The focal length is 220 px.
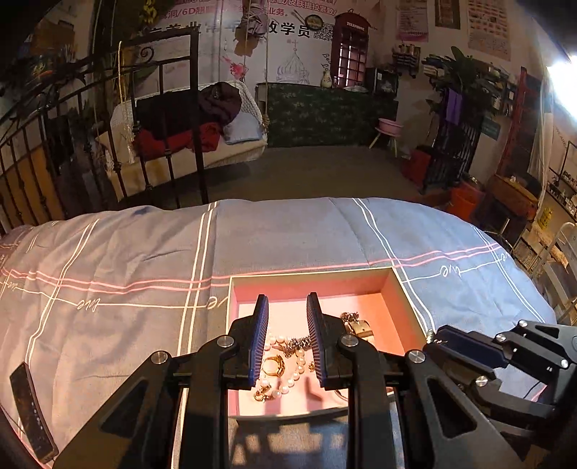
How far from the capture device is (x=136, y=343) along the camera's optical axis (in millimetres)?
206

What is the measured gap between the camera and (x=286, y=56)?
1.916 meters

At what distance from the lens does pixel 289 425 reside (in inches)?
6.10

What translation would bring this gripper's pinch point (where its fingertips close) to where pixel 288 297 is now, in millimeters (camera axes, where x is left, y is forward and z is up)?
(-1, 136, -32)

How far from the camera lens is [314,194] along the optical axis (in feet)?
4.913

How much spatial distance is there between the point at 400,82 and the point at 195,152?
3.109 m

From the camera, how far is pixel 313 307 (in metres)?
0.105

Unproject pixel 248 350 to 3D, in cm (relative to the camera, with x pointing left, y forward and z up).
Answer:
(1.5, 7.7, -4.1)

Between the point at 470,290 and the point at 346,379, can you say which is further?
the point at 470,290

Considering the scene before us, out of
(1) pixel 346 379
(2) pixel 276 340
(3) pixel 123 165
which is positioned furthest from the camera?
(3) pixel 123 165

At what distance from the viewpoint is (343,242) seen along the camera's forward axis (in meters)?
0.359

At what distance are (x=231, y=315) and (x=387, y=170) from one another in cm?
224.3

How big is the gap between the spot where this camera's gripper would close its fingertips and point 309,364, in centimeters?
12.3

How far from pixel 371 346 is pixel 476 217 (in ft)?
7.481

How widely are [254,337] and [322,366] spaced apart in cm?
3.0

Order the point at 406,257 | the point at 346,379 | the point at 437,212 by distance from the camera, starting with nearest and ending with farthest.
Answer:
the point at 346,379 → the point at 406,257 → the point at 437,212

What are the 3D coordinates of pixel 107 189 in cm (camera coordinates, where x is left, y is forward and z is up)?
(111.8, 100.1, 33.1)

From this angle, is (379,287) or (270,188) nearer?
(379,287)

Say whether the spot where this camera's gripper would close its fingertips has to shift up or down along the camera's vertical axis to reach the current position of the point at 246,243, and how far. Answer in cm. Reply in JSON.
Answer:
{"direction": "up", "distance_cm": 3.4}

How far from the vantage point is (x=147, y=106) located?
105.9cm

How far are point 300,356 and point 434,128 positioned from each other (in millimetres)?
2935

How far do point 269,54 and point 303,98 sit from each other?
0.739 meters

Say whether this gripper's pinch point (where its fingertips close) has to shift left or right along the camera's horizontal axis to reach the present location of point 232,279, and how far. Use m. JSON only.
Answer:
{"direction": "left", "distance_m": 0.061}

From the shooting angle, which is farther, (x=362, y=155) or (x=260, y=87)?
(x=362, y=155)

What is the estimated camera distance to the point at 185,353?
8.37 inches

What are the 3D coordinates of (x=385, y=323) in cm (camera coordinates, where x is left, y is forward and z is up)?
(-12.1, 24.6, -10.0)

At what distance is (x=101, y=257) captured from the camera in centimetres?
30.3
